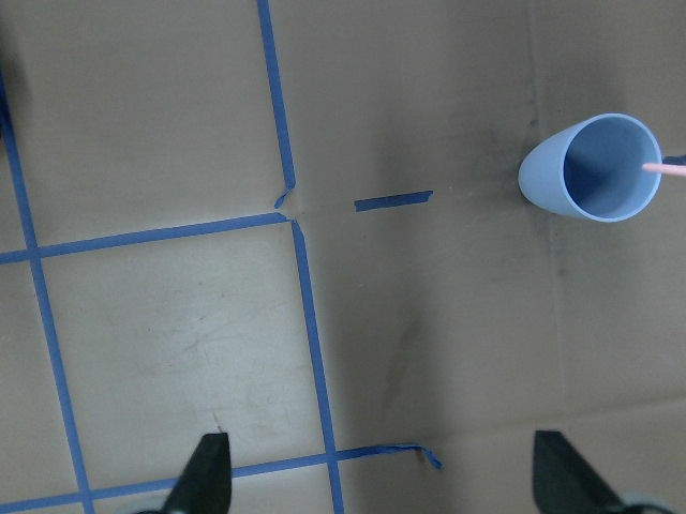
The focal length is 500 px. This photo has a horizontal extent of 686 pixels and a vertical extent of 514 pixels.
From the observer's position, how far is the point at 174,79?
44.0 cm

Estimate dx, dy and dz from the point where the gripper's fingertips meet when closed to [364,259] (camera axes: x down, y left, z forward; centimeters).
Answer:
(-5.5, -0.5, 30.7)

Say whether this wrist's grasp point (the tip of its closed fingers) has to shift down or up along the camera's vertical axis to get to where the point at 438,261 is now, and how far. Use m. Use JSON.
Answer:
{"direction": "up", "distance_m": 0.053}

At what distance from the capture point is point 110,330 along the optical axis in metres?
0.462

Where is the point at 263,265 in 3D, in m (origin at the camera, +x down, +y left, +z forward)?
(0.008, 0.079, 0.463)

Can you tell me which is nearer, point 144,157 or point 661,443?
point 144,157

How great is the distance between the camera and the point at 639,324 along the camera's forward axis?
1.602 ft

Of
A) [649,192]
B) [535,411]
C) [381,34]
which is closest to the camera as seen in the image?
[649,192]

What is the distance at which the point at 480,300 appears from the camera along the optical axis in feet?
1.565

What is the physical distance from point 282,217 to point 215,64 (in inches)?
5.81

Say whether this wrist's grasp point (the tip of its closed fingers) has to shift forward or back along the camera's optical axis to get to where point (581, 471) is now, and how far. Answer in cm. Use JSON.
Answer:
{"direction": "back", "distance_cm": 4.1}

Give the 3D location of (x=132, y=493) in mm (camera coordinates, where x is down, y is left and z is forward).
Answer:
(230, 209, 480)

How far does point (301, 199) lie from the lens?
0.458 meters

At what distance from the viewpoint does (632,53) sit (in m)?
0.459

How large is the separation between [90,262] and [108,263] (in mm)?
16

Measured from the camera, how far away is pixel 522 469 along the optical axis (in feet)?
1.635

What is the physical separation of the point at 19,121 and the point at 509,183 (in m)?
0.447

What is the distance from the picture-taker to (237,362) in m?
0.472

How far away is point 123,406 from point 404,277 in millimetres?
293

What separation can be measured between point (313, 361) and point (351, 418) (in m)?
0.068

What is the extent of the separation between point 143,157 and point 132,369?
0.649ft

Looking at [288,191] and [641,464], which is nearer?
[288,191]

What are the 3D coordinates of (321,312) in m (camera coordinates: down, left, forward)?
(0.053, 0.025, 0.470)

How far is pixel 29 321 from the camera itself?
457 mm

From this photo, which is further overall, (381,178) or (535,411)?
(535,411)

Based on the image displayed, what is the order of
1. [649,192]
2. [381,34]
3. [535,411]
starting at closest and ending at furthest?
[649,192]
[381,34]
[535,411]

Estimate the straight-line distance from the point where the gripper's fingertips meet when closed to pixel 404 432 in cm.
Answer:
35.0
